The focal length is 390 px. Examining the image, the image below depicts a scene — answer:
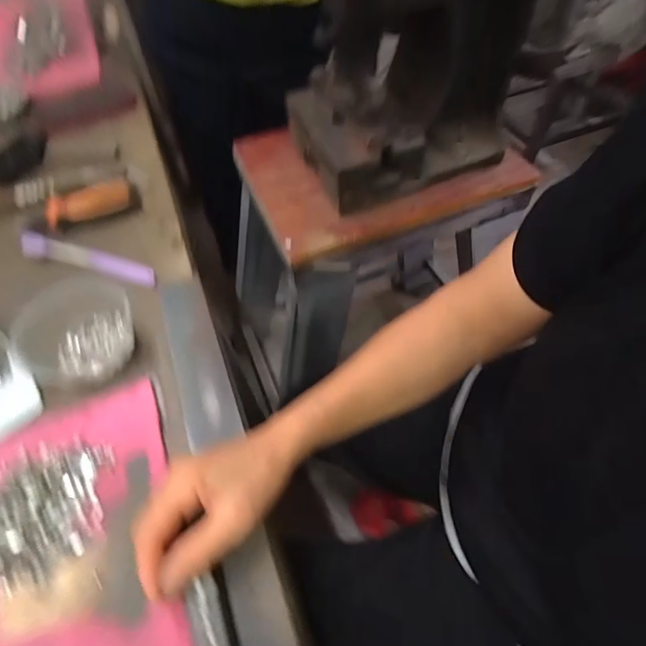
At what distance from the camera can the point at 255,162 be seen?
655mm

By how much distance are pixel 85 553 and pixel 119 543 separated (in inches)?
0.95

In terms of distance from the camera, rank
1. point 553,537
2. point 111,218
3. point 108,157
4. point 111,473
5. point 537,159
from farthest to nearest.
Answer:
point 537,159 → point 108,157 → point 111,218 → point 111,473 → point 553,537

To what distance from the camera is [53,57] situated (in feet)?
2.427

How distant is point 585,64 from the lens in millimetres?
488

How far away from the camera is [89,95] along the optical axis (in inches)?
27.23

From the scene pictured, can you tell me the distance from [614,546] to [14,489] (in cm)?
41.8

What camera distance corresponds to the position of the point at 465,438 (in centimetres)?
42.0

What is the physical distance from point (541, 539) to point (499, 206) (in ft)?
1.522

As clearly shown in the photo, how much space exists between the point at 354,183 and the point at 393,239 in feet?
0.327

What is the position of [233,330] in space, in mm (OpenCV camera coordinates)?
(-274, 23, 1193)

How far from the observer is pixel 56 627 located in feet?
0.894

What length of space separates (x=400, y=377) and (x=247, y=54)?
0.621m

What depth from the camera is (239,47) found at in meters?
0.649

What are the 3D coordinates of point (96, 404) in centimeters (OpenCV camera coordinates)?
(-21.1, 7.6, 36.5)

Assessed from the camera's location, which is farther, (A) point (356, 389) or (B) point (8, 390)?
(B) point (8, 390)

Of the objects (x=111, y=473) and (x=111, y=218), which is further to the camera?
(x=111, y=218)

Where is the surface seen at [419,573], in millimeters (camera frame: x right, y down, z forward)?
(101, 264, 411)

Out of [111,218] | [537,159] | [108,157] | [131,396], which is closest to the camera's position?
[131,396]

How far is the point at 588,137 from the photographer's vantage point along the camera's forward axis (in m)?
1.460

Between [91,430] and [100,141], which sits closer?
[91,430]

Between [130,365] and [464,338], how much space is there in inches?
12.76

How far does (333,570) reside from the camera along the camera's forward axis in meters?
0.428
